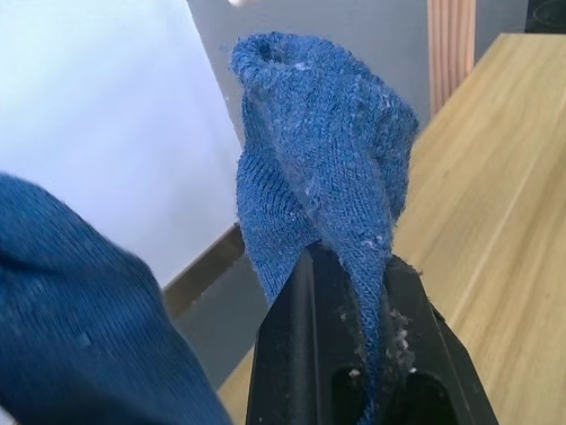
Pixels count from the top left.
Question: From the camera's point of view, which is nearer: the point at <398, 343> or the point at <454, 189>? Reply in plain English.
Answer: That's the point at <398, 343>.

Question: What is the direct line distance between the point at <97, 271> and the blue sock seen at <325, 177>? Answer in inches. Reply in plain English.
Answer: Close to 2.4 inches.

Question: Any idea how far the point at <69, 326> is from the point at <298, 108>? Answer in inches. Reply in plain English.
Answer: Approximately 2.8 inches.

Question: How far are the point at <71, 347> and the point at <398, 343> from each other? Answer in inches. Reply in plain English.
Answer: Approximately 3.1 inches.

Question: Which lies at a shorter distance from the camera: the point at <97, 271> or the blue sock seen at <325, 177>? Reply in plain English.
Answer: Going with the blue sock seen at <325, 177>.

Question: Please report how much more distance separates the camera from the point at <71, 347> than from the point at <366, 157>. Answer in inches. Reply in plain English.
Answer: The point at <71, 347> is farther by 0.8 inches.

